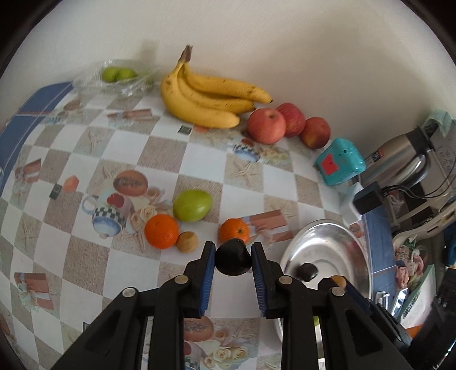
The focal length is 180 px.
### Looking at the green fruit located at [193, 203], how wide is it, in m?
0.045 m

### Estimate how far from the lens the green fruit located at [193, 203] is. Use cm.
19.6 cm

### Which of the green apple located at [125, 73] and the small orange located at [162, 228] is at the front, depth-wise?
The small orange

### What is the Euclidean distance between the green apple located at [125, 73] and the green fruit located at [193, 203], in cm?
35.9 cm

